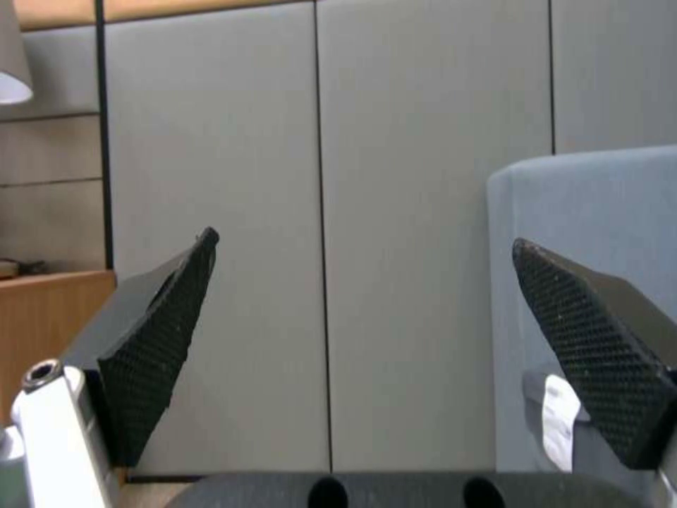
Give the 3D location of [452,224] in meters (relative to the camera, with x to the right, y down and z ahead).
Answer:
(0.270, -0.050, 0.835)

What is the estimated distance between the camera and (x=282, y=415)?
2.892 feet

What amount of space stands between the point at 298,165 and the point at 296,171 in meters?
0.012

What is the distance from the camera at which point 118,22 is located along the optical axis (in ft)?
2.830

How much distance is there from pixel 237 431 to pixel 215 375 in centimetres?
12.2

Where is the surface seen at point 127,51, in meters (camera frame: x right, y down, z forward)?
(-0.536, -0.379, 0.865)

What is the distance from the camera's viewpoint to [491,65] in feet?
2.680

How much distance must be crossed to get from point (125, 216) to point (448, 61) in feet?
2.809

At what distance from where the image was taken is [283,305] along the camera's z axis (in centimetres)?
86.8

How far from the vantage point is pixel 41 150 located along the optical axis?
34.89 inches

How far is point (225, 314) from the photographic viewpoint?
2.883 feet

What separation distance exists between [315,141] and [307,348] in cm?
38.5

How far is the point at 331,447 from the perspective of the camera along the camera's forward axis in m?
0.878

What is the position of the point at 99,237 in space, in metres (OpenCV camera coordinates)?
(-0.624, -0.029, 0.889)

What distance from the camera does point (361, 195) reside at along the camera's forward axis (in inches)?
33.25

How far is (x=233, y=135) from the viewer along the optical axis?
2.814 ft

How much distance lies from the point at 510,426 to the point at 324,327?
1.448 ft

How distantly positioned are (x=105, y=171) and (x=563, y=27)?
115.8 cm
